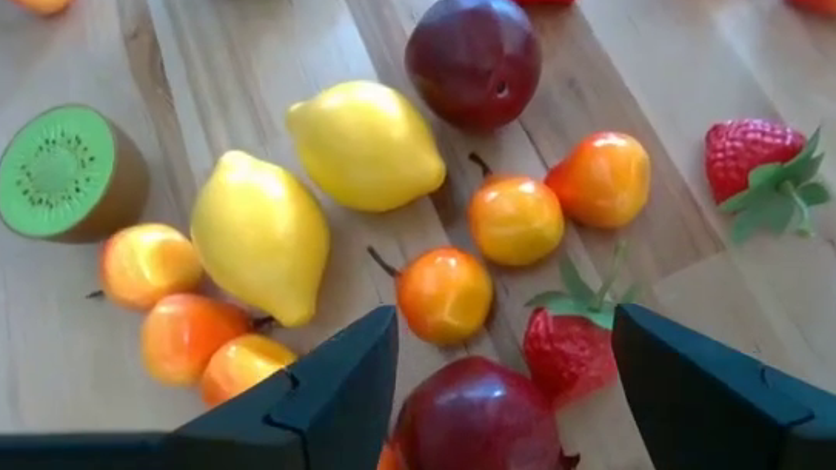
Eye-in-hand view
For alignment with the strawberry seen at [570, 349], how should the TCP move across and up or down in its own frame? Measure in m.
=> Right by 0.019 m, then down by 0.025 m
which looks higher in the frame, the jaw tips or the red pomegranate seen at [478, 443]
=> The jaw tips
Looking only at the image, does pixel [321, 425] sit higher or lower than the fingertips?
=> Lower
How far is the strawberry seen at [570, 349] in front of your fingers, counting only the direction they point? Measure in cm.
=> 2.8 cm
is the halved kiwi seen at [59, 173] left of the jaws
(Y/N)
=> Y
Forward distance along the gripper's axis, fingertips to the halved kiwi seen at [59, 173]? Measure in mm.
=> 77 mm
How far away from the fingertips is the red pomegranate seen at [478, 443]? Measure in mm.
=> 40 mm
